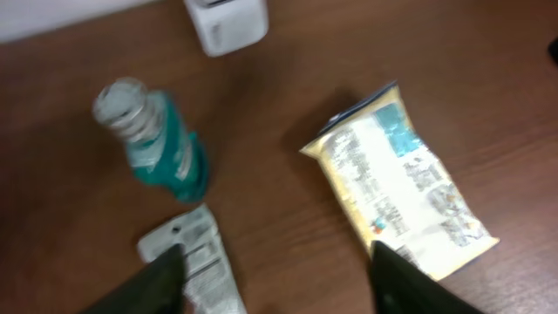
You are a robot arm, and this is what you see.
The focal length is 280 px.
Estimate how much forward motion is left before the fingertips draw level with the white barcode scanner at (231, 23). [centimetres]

32.9 cm

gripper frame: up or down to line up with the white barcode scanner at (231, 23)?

up

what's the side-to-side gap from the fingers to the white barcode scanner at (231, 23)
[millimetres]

62 mm left

